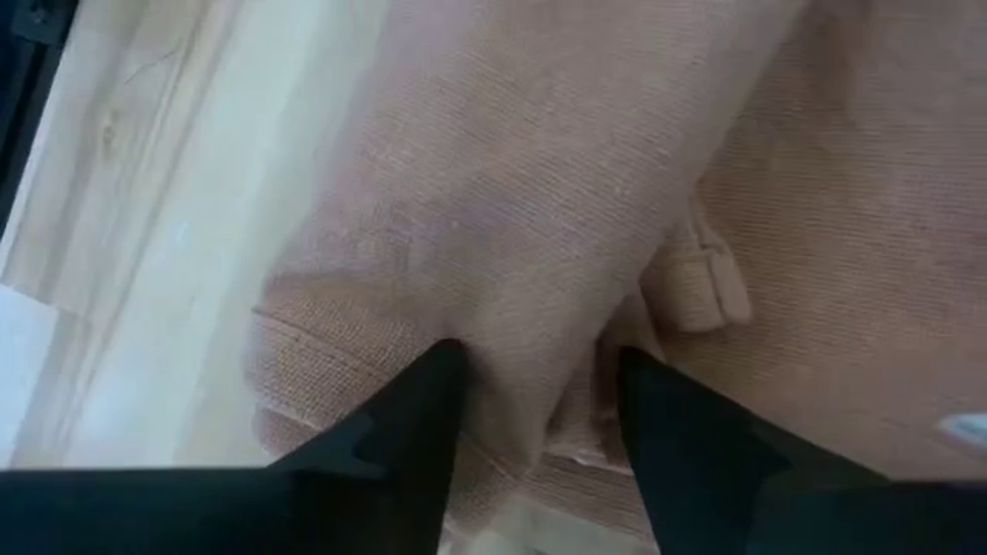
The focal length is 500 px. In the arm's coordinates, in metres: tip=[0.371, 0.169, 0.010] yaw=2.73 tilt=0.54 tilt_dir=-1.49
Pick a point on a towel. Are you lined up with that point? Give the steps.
Towel: pixel (531, 333)
Spot straight below the gripper: (544, 364)
Offset right in the image ≈ 0.000 m
Offset up in the image ≈ 0.007 m
Image right, in the arm's axes = (cos(yaw), sin(yaw)) = (cos(2.73), sin(2.73)) = (-0.916, 0.400)
Image up, in the arm's axes = (-sin(yaw), cos(yaw)) = (-0.400, -0.916)
Move = offset right * image right + offset up * image up = 0.000 * (-0.916, 0.400) + 0.007 * (-0.400, -0.916) = (-0.003, -0.006) m
Target = tip + move = (0.371, 0.169) + (-0.003, -0.006) = (0.368, 0.163) m
Length of the move = sqrt((-0.003)^2 + (-0.006)^2) = 0.007 m
Lined up (within 0.02 m)? 0.007 < 0.02, so yes
